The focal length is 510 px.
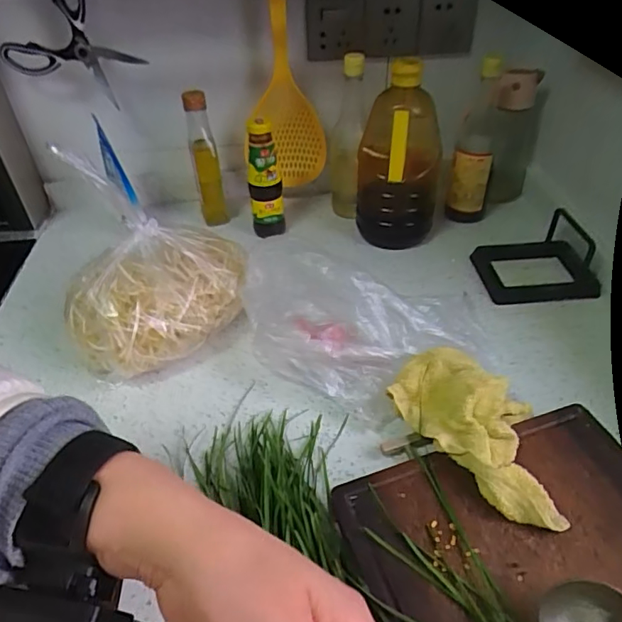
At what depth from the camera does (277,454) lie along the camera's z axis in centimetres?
52.1

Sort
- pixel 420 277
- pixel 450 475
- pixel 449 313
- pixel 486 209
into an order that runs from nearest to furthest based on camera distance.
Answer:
pixel 450 475 < pixel 449 313 < pixel 420 277 < pixel 486 209

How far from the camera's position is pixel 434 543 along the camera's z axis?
1.425 feet

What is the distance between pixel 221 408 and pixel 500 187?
0.700 meters

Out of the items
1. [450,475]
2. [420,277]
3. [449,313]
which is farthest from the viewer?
[420,277]

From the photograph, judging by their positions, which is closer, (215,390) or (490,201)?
(215,390)

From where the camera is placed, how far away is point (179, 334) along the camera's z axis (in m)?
0.596

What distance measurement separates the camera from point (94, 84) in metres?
0.772

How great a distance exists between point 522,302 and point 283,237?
1.209 ft

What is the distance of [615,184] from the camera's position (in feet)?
2.761

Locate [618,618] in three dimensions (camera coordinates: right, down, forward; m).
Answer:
(0.214, 0.214, 0.355)

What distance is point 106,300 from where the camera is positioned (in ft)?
1.819

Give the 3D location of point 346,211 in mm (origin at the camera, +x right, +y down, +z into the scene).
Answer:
(65, -183, 942)

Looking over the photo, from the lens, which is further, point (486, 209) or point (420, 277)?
point (486, 209)

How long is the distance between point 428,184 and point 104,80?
0.510 metres

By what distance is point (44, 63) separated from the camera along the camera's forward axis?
74.2 centimetres

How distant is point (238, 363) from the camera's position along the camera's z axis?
0.632 meters

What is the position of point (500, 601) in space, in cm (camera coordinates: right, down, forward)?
(14.8, 22.7, 40.0)

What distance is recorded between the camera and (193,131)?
806 millimetres

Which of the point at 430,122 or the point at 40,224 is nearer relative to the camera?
the point at 430,122

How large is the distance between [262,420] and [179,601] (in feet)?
1.139

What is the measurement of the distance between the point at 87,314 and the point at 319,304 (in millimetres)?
259

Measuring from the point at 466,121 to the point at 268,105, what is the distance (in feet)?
1.118
